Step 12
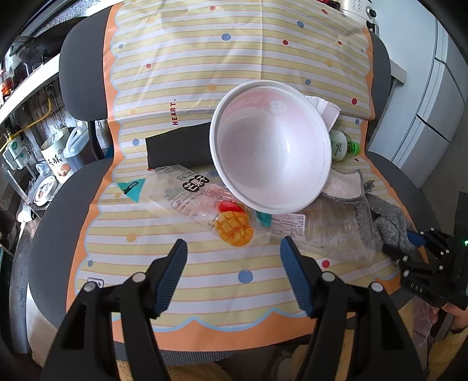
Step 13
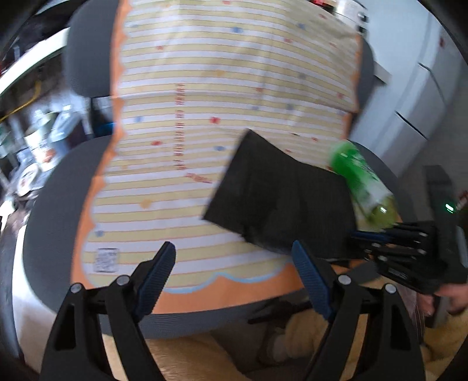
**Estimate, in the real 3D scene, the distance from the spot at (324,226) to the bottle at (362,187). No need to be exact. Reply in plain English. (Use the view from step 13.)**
The vector from the spot at (324,226) to the bottle at (362,187) has a length of 12 cm.

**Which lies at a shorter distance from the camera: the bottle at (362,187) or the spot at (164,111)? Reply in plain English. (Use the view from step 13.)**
Out of the bottle at (362,187) and the spot at (164,111), closest to the camera is the bottle at (362,187).

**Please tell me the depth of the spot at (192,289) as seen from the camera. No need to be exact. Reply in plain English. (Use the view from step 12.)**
The distance from the camera to the spot at (192,289) comes out to 16 cm.

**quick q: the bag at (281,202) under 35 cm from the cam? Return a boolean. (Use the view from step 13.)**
true

